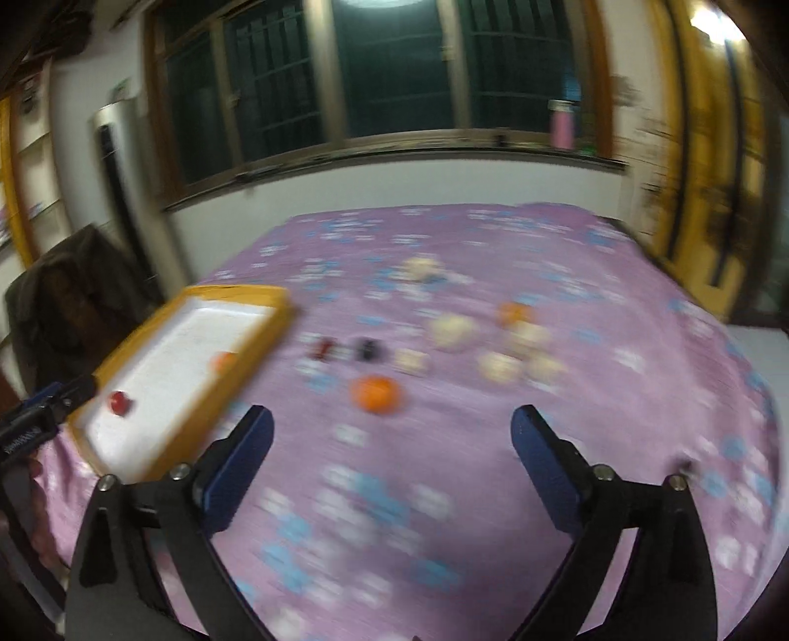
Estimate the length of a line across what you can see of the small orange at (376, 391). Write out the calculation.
Actual span: about 2.9 cm
Edges: (376, 376), (376, 413)
Span in the image = 413 - 376 = 37 px
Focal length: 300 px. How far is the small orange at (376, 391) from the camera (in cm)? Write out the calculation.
Depth = focal length * actual span / span in the image = 300 * 2.9 / 37 = 23.5 cm
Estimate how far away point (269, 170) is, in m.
1.30
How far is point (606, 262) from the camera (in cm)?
39.2
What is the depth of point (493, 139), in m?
1.07
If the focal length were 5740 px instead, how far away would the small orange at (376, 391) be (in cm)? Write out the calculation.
Depth = focal length * actual span / span in the image = 5740 * 2.9 / 37 = 449.9 cm
